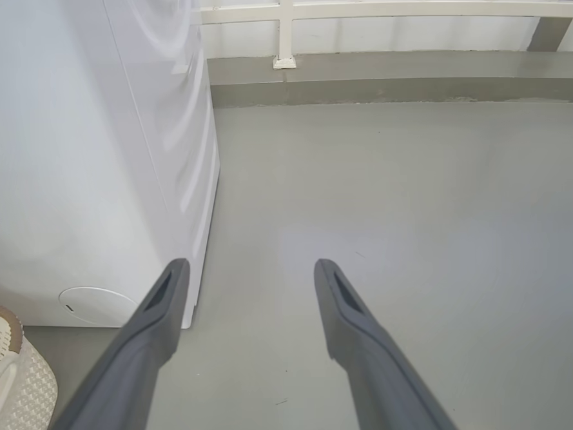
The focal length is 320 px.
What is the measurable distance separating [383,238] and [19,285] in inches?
20.61

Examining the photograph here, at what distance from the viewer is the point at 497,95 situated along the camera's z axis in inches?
37.23

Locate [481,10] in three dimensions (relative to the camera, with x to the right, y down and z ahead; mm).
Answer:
(509, -537, 891)

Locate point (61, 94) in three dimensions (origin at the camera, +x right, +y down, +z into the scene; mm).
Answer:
(-141, -76, 182)

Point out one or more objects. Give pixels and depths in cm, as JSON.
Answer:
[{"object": "white railing", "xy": [410, 11], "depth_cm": 87.5}, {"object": "machine", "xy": [55, 146], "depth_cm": 20.6}]

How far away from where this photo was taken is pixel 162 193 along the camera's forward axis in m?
0.292

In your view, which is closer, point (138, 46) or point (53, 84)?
point (53, 84)

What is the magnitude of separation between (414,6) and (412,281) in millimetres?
755

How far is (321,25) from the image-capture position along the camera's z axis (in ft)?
3.164

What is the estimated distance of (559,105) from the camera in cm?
94.8

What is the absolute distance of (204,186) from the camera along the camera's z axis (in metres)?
0.501

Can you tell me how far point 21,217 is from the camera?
250 millimetres

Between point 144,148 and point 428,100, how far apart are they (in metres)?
0.900

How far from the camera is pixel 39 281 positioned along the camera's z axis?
1.032 feet

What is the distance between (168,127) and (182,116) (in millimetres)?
57

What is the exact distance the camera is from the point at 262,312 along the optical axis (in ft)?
1.474

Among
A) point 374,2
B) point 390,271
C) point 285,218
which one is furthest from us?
point 374,2

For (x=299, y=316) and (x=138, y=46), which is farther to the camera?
(x=299, y=316)
